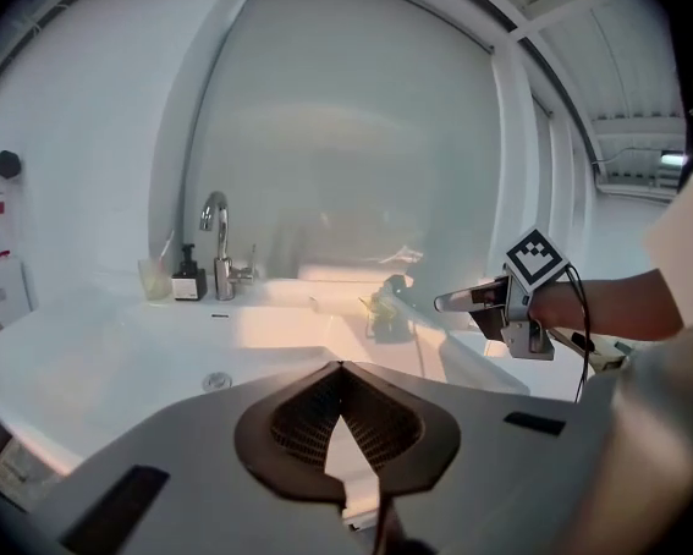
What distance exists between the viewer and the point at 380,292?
62.6 centimetres

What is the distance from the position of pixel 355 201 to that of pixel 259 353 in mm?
609

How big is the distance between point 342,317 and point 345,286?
13.4 centimetres

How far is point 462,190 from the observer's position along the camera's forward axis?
821mm

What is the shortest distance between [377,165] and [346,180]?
150 millimetres

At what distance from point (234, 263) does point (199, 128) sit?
537mm

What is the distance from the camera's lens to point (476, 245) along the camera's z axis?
0.935 meters

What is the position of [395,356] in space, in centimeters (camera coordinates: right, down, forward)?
(9.9, 15.9, 35.3)

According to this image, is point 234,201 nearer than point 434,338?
No

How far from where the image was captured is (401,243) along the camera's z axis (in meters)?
0.785

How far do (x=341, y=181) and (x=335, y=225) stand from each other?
172 millimetres

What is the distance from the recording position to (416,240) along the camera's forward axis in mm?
803

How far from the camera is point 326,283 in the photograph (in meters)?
0.571

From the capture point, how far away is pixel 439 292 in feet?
3.031

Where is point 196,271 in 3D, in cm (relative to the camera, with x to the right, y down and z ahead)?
(-37.8, -1.0, 38.4)

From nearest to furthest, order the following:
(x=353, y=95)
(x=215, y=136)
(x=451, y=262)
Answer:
(x=215, y=136)
(x=353, y=95)
(x=451, y=262)

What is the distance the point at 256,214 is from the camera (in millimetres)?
589

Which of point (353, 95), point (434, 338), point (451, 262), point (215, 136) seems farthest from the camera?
point (451, 262)

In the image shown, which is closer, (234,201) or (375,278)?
(234,201)

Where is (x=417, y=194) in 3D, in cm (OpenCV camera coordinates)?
(31.9, -36.5, 75.1)

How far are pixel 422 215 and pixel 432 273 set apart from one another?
287mm

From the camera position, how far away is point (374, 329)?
44.2 cm

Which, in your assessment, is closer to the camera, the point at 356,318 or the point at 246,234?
the point at 356,318
